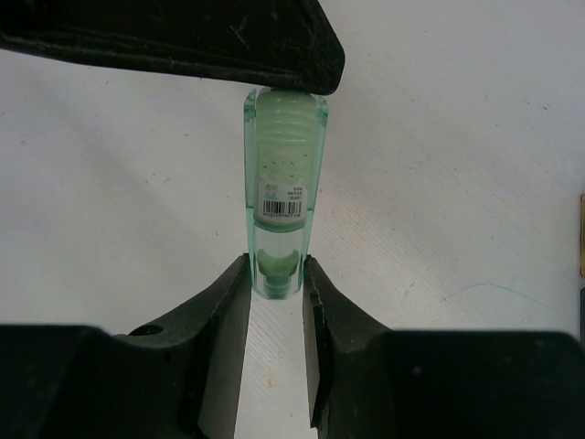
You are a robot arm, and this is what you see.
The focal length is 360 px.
which nearer the spot at pixel (x=275, y=382) or the spot at pixel (x=204, y=29): spot at pixel (x=204, y=29)
estimated depth of the spot at pixel (x=512, y=139) (millimeters): 314
farther item, the spot at pixel (x=191, y=328) vs the spot at pixel (x=506, y=294): spot at pixel (x=506, y=294)
depth at the spot at pixel (x=203, y=59) (millimeters): 85
